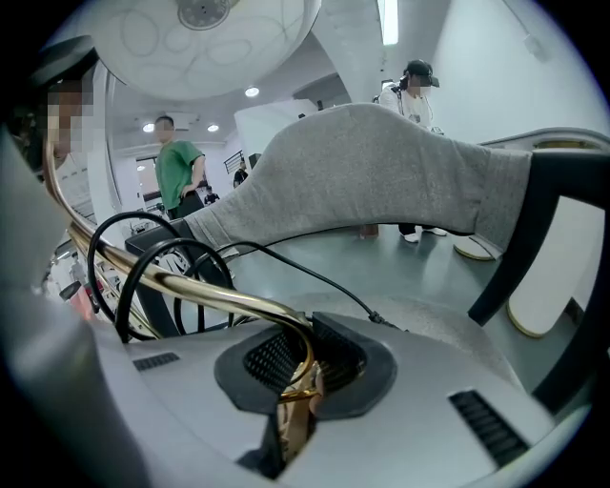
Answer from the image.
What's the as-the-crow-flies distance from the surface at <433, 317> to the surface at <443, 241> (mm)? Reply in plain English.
Around 1384 mm, point to point.
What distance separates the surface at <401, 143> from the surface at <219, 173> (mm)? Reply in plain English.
Around 6958 mm, point to point.
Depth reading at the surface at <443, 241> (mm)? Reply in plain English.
Looks like 1031 mm.
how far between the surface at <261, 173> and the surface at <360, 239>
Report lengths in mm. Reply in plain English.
Around 1459 mm.
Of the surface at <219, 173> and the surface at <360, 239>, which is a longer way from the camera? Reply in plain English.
The surface at <219, 173> lies farther out.
